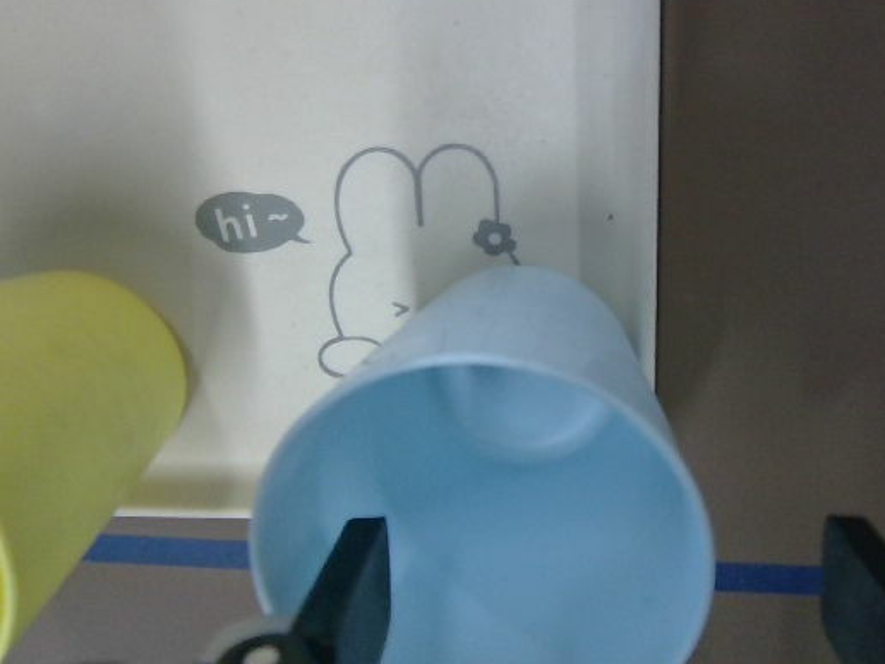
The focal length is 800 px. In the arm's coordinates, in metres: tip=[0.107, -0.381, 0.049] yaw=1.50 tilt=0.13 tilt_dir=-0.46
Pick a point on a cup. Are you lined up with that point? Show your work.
Cup: at (501, 431)
Spot straight below the gripper: (614, 514)
Error right in the picture ≈ -0.029 m
Error up in the picture ≈ -0.002 m
Picture right, in the arm's axes = (cos(yaw), sin(yaw)) = (cos(1.50), sin(1.50)) = (0.071, 0.997)
Picture up, in the arm's axes = (-sin(yaw), cos(yaw)) = (-0.997, 0.071)
Move = error right · picture right + error up · picture up = -0.029 · (0.071, 0.997) + (-0.002) · (-0.997, 0.071) = (0.000, -0.029) m
New position = tip + move = (0.107, -0.381) + (0.000, -0.029) = (0.107, -0.410) m
Distance to move = √(0.000² + (-0.029)²) = 0.029 m
Lined up (within 0.02 m)? 0.029 ≥ 0.02, so no
